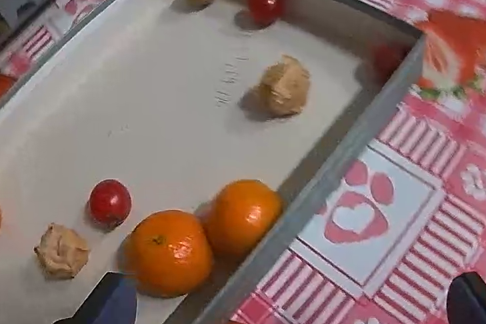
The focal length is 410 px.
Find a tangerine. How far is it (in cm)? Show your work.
Position in the image: (246, 208)
Opposite edges: (214, 249), (265, 184)
Size in pixels = sqrt((265 - 214)^2 + (249 - 184)^2) = 83 px
Real size ≈ 3.6 cm
Distance = focal length * real size / size in pixels = 410 * 3.6 / 83 = 17.8 cm
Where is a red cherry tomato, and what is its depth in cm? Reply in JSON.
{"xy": [109, 199], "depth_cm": 19.4}
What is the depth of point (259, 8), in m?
0.25
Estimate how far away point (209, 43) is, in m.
0.27
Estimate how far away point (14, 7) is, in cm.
115.7
